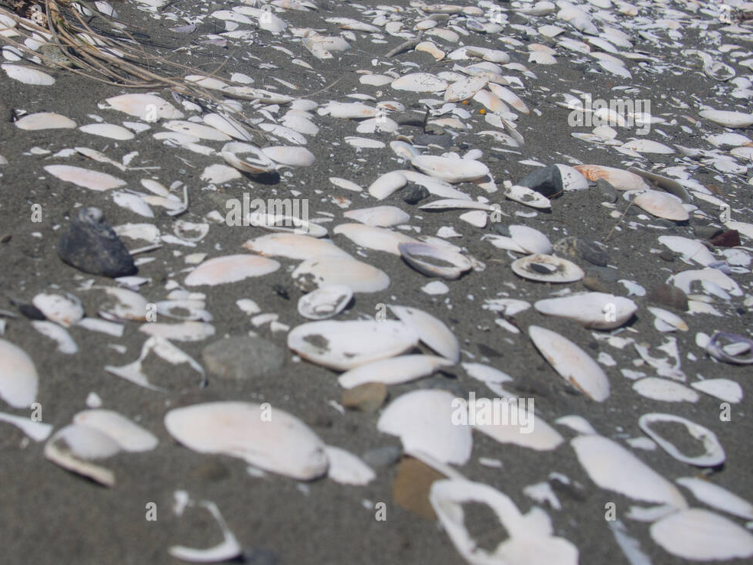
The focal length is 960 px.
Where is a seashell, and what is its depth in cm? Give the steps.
Pixel: (251, 438)
Edges: (166, 416), (327, 459)
Span in the image = sqrt((327 - 166)**2 + (459 - 416)**2) = 167 px
Physical span ~ 6.6 cm
Distance = focal length * physical span / span in the image = 960 * 6.6 / 167 = 37.9 cm
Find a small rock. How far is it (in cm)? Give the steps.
Pixel: (242, 357)
Edges: (201, 358), (284, 357)
Span in the image = sqrt((284 - 201)**2 + (358 - 357)**2) = 83 px
Physical span ~ 3.7 cm
Distance = focal length * physical span / span in the image = 960 * 3.7 / 83 = 42.8 cm
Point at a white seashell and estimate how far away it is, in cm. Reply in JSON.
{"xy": [521, 543], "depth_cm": 36.0}
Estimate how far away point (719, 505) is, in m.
0.394
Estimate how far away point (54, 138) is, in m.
0.576
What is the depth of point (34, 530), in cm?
33.9
